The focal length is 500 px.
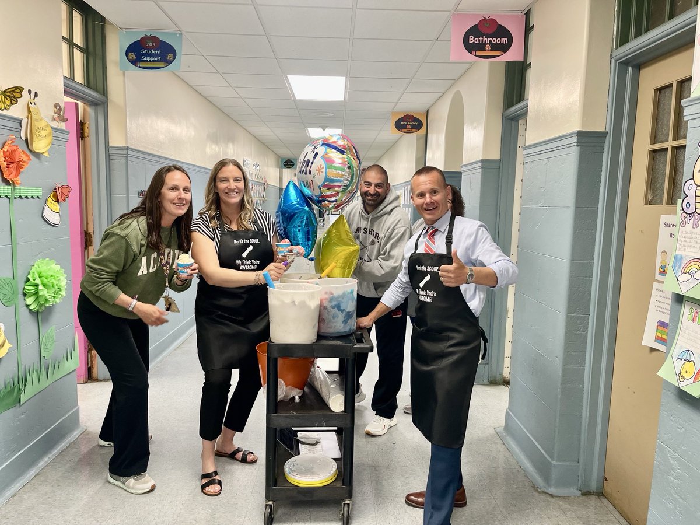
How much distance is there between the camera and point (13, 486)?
8.23 ft

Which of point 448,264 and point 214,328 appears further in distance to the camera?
point 214,328

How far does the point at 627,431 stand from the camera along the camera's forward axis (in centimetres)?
236

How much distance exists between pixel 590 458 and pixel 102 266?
8.39 ft

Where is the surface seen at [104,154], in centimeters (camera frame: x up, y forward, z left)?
(84, 392, 191)

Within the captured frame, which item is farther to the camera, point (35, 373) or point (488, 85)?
point (488, 85)

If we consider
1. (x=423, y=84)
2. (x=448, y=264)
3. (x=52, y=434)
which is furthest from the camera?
(x=423, y=84)

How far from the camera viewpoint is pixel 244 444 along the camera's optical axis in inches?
120

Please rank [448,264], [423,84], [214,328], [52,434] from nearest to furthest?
[448,264], [214,328], [52,434], [423,84]

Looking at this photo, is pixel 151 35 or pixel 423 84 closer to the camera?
pixel 151 35

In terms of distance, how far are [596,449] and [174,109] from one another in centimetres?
469

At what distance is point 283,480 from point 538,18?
2.86 metres

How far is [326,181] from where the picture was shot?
2.40m

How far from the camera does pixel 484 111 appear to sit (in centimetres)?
395

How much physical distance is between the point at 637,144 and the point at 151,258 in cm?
232

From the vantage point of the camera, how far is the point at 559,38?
2.61 meters

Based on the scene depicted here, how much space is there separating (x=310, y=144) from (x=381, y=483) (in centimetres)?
182

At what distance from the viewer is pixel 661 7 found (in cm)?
210

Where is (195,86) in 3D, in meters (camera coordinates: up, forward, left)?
(1.95, 5.61, 1.72)

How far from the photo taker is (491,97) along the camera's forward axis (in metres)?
3.91

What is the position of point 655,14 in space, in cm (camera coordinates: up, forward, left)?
(105, 214, -130)

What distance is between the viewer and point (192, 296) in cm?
596

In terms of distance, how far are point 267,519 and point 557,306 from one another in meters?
1.73
